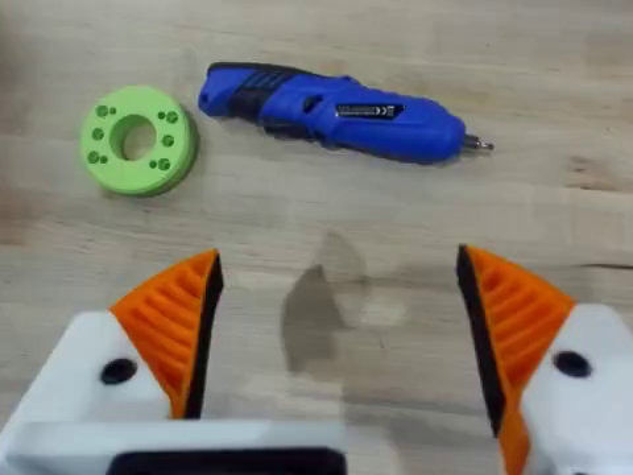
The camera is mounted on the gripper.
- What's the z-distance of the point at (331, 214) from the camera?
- 38.3 cm
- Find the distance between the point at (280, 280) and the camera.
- 38.0 cm
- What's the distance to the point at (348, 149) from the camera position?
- 38.7 cm
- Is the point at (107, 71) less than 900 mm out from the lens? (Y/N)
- Y
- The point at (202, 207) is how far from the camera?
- 39.2 cm
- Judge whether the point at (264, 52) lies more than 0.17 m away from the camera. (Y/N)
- Y
